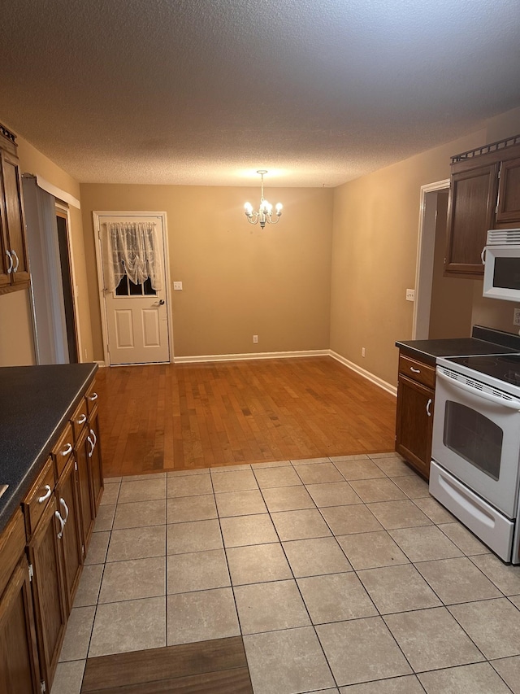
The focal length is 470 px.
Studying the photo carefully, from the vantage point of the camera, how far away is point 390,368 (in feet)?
17.2

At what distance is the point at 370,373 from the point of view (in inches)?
227

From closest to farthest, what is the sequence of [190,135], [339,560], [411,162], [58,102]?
[339,560] < [58,102] < [190,135] < [411,162]

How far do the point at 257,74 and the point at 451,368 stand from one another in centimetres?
192

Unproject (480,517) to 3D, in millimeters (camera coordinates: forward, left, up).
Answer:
(2504, -1173, -903)

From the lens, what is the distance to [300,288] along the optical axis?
6.87 metres

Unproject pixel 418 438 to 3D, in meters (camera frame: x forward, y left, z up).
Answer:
(3.20, -1.08, -0.62)

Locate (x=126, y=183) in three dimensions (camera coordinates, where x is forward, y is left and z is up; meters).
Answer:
(6.11, 1.74, 2.12)

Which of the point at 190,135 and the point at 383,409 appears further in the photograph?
the point at 383,409

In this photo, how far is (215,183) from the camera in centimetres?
614

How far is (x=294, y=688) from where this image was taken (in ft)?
5.49

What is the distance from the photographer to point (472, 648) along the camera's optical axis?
184 centimetres

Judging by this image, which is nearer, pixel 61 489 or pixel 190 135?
pixel 61 489

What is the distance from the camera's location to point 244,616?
2.02 metres

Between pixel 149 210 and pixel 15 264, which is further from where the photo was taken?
pixel 149 210

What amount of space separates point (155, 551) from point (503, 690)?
1629mm

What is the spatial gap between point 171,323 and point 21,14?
4.88m

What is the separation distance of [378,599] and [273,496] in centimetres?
103

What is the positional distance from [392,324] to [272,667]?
12.9 feet

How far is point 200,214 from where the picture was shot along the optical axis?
6.38 meters

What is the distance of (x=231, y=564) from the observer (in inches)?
93.0

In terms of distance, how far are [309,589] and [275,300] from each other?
499cm

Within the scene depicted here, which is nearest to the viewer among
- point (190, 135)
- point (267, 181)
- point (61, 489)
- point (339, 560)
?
point (61, 489)
